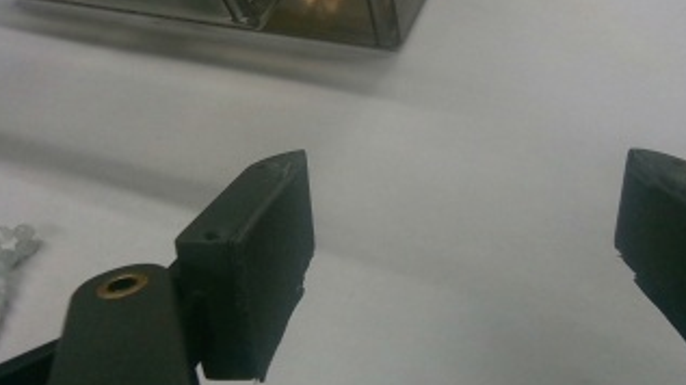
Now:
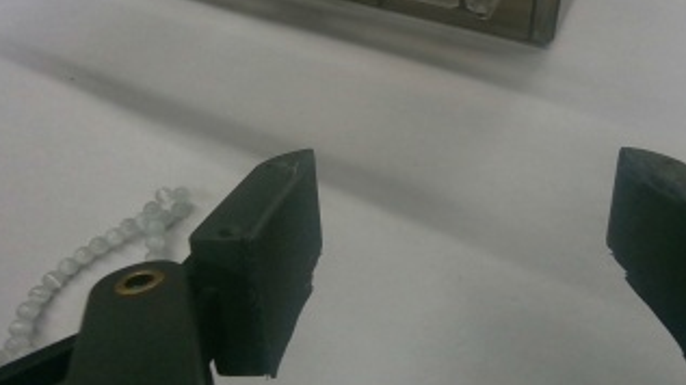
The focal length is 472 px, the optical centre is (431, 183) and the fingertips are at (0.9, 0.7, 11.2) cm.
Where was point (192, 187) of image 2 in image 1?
[37, 223]
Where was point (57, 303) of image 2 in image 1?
out of view
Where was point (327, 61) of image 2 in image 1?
[187, 86]
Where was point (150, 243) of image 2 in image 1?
out of view
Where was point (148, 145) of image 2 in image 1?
out of view
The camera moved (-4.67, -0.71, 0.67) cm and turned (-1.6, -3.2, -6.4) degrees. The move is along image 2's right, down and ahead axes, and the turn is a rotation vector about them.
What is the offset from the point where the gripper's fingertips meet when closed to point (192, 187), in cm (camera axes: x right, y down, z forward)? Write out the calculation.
Same point in image 1: (37, 223)
Lens distortion: small
Corrected for the turn = (37, 223) rotated by (1.6, 3.2, 6.4) degrees = (79, 168)
Shift in x = 79 - 192 = -113 px
Pixels from centre = 79 - 431 = -352 px
Depth = (focal length · move right - pixels from centre · move ahead) / shift = (472 · (-4.67) - (-352) · 0.67) / (-113) = (-2204.24 - (-235.84)) / (-113) = -1968.4 / (-113) = 17.4 cm
Right of the camera = (x - centre x) · depth / focal length = (192 - 431) · 17.4 / 472 = -8.8 cm
Down from the camera = (y - centre y) · depth / focal length = (187 - 183) · 17.4 / 472 = 0.1 cm
From the fingertips = (right, down, depth) - fingertips = (-8.8, 0.1, 17.4) - (0.9, 0.7, 11.2) = (-9.7, -0.6, 6.2) cm
Between the fingers? no
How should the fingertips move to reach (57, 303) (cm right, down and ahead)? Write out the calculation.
Same point in image 1: out of view, so can't triangulate
Depth ≈ 15.5 cm
Right of the camera = (x - centre x) · depth / focal length = (57 - 431) · 15.5 / 472 = -12.3 cm
Down from the camera = (y - centre y) · depth / focal length = (303 - 183) · 15.5 / 472 = 3.9 cm
From the fingertips = (right, down, depth) - fingertips = (-12.3, 3.9, 15.5) - (0.9, 0.7, 11.2) = (-13.2, 3.2, 4.3) cm
Between the fingers? no
